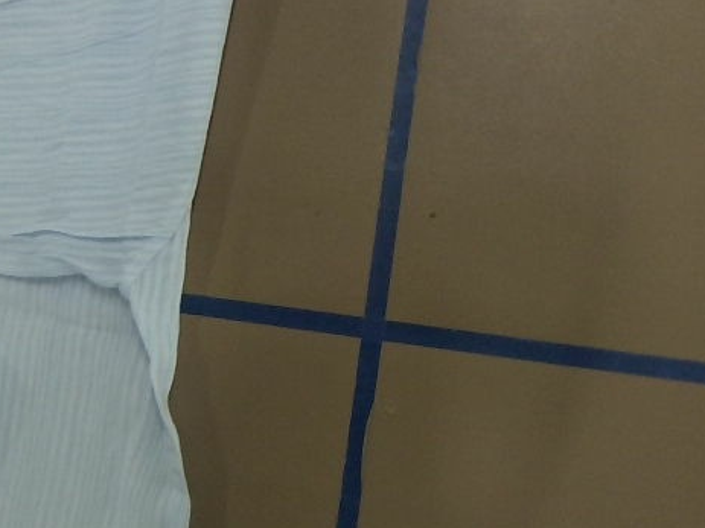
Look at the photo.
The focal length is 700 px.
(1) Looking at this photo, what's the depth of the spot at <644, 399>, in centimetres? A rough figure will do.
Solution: 31
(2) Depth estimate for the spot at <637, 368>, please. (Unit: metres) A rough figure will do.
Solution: 0.32
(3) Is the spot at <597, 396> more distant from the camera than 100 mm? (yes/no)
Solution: yes
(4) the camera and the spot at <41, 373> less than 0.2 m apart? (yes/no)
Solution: no
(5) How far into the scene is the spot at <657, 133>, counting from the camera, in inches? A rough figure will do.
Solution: 13
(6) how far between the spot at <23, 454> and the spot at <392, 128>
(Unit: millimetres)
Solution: 238
